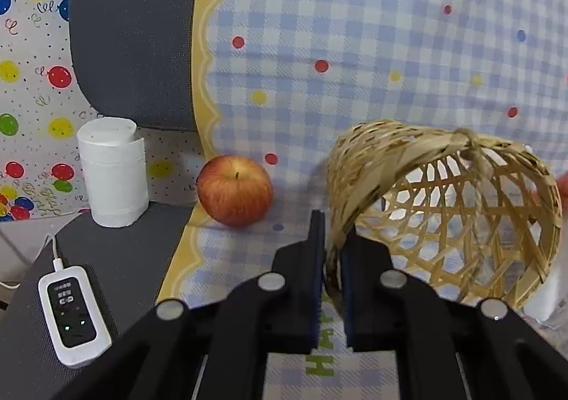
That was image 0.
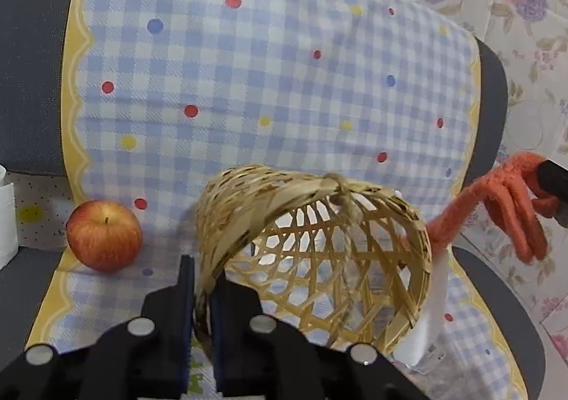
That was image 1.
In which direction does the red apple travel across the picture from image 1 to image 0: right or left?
Right.
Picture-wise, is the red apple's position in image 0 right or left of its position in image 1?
Right.
